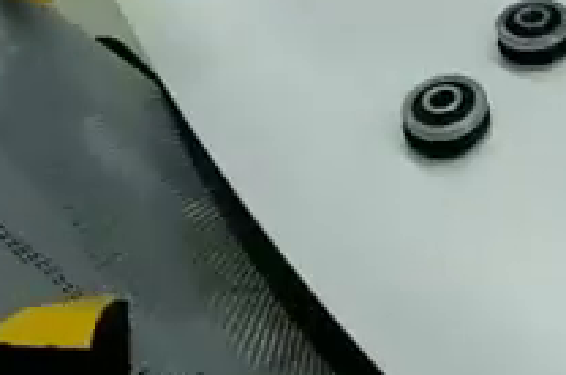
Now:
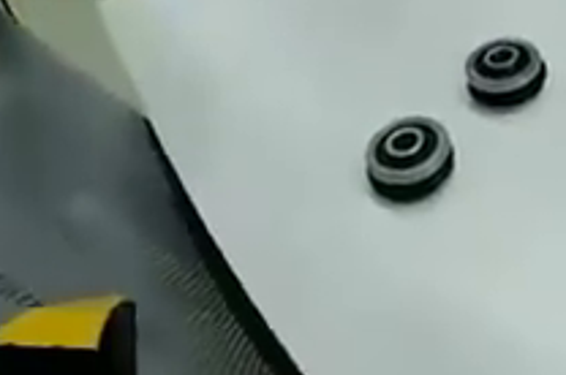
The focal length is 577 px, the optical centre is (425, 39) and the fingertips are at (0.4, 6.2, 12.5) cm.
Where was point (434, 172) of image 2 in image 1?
[470, 130]
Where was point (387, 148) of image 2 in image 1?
[424, 104]
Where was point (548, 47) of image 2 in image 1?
out of view
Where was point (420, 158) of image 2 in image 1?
[457, 116]
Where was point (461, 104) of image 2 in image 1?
[492, 62]
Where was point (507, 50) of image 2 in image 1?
[538, 10]
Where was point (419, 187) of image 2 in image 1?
[455, 145]
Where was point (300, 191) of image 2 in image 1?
[331, 149]
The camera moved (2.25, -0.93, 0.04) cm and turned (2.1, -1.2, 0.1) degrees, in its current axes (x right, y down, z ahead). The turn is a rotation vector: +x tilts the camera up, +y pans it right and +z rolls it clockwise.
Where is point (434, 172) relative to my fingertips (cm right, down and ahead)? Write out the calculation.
Same point in image 1: (470, 130)
Lens distortion: small
Corrected for the turn = (470, 130) rotated by (-2.1, 1.2, -0.1) degrees = (483, 152)
Shift in x = 483 − 434 = 49 px
Pixels from centre = 483 − 425 = 58 px
Depth = (focal length × move right − pixels from centre × move ahead) / shift = (577 × 2.25 − 58 × 0.04) / 49 = (1298.25 − 2.32) / 49 = 1295.93 / 49 = 26.4 cm
Right of the camera = (x − centre x) × depth / focal length = (434 − 425) × 26.4 / 577 = 0.4 cm
Down from the camera = (y − centre y) × depth / focal length = (172 − 39) × 26.4 / 577 = 6.1 cm
Offset = (right, down, depth) − fingertips = (0.4, 6.1, 26.4) − (0.4, 6.2, 12.5) = (0.0, -0.1, 13.9) cm
Is that point where the fingertips would close? no
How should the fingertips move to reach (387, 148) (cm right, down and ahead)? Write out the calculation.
Same point in image 1: (424, 104)
Lens distortion: small
Corrected for the turn = (424, 104) rotated by (-2.1, 1.2, -0.1) degrees = (436, 126)
Shift in x = 436 − 387 = 49 px
Pixels from centre = 436 − 425 = 11 px
Depth = (focal length × move right − pixels from centre × move ahead) / shift = (577 × 2.25 − 11 × 0.04) / 49 = (1298.25 − 0.44) / 49 = 1297.81 / 49 = 26.5 cm
Right of the camera = (x − centre x) × depth / focal length = (387 − 425) × 26.5 / 577 = -1.7 cm
Down from the camera = (y − centre y) × depth / focal length = (148 − 39) × 26.5 / 577 = 5.0 cm
Offset = (right, down, depth) − fingertips = (-1.7, 5.0, 26.5) − (0.4, 6.2, 12.5) = (-2.1, -1.2, 14.0) cm
Is that point where the fingertips would close? no
